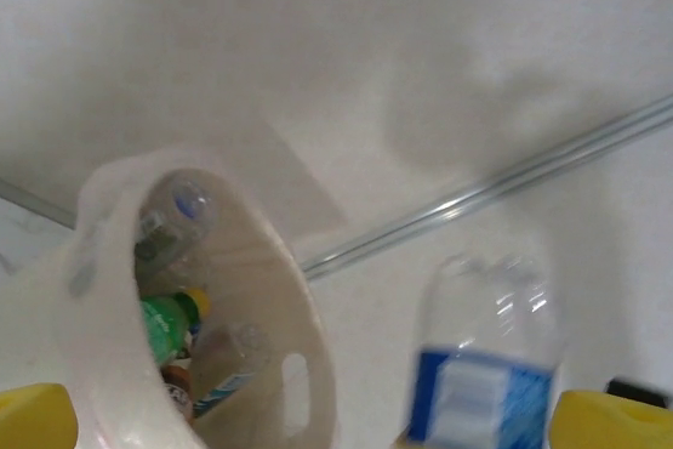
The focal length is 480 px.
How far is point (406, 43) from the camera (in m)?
0.529
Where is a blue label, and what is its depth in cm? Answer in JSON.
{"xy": [480, 405], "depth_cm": 18.5}
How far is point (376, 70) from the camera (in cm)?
55.6
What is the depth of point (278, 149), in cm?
64.5
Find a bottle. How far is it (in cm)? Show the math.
Location: (491, 339)
Endpoints: (419, 349), (553, 373)
Apparent size = √((553 − 419)² + (373 − 349)²) = 136 px
True size ≈ 5.4 cm
Distance = focal length × true size / apparent size = 480 × 5.4 / 136 = 19.1 cm
